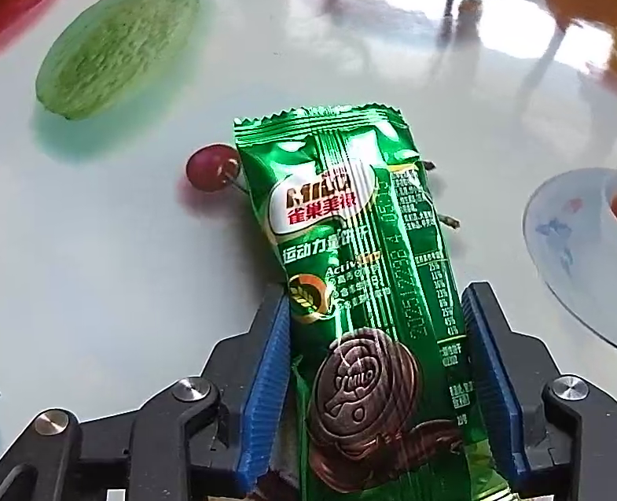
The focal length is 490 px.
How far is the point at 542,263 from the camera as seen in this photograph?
126 millimetres

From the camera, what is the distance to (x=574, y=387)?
0.08 meters

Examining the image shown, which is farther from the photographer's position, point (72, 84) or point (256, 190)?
point (72, 84)

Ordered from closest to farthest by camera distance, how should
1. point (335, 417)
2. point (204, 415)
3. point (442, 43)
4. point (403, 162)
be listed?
1. point (204, 415)
2. point (335, 417)
3. point (403, 162)
4. point (442, 43)

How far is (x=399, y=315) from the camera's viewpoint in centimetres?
11.1

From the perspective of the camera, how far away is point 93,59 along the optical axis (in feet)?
0.60

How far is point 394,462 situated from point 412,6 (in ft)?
0.52

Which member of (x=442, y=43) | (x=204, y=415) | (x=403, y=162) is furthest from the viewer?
(x=442, y=43)

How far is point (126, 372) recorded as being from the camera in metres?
0.13

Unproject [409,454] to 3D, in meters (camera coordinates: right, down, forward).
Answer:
(0.021, 0.047, 0.102)

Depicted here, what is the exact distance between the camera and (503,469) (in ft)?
0.25

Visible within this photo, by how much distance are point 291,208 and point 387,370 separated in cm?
4.6

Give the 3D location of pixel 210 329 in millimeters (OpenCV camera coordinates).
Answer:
(-28, 23, 134)

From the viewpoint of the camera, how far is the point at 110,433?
0.08m

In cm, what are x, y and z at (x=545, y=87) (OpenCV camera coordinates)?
(8.2, -5.5, 14.6)

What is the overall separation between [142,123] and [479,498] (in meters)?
0.16

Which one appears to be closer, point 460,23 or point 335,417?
point 335,417

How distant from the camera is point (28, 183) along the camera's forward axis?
16.3 cm

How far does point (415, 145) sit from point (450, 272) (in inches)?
1.53

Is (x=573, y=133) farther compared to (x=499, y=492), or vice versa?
(x=573, y=133)

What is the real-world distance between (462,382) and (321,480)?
0.131 ft

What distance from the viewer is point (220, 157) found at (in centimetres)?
15.4
